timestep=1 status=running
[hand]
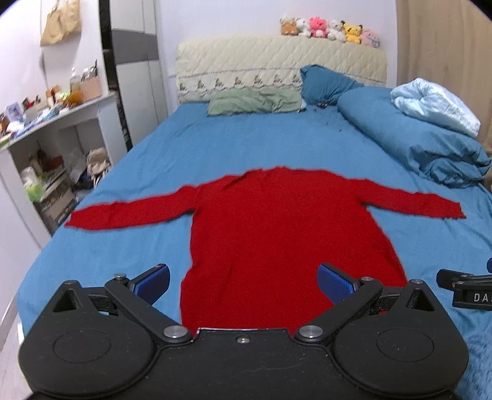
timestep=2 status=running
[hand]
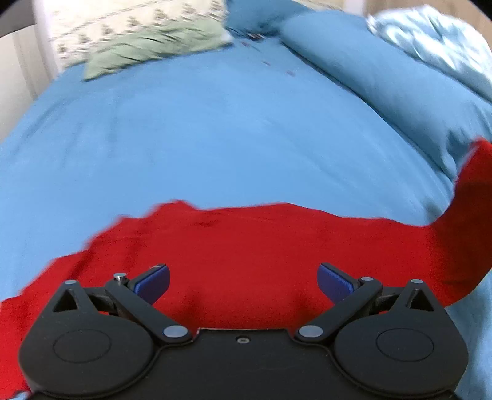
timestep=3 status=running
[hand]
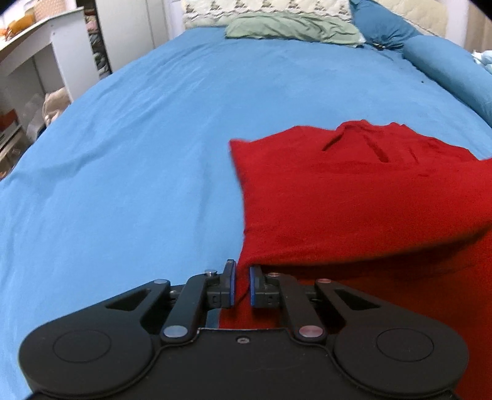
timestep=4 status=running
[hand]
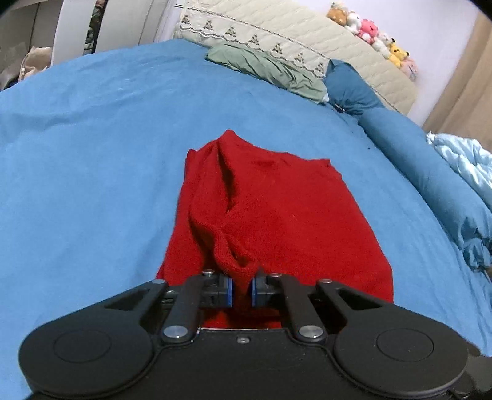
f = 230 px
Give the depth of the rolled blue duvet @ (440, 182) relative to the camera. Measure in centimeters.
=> 55.9
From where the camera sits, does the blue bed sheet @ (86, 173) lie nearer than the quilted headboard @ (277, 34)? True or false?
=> True
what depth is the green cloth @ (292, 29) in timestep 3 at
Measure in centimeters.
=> 74.3
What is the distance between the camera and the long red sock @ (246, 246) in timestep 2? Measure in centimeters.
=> 26.2
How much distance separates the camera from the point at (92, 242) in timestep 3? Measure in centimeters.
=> 16.9
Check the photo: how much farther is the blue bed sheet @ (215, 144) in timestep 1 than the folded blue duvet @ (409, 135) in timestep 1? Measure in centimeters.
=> 27.8
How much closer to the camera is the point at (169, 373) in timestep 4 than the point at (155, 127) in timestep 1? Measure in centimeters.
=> 160.5
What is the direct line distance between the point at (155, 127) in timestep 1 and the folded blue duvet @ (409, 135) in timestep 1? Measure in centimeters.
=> 170.9
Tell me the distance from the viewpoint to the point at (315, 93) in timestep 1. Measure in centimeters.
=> 148.3
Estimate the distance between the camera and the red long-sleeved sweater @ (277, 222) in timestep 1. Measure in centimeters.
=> 51.4
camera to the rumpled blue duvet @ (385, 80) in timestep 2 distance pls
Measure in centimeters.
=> 38.6
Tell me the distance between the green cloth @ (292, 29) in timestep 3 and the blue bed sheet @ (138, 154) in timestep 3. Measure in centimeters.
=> 95.6
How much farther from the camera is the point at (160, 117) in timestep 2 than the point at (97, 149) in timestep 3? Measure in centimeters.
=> 18.4
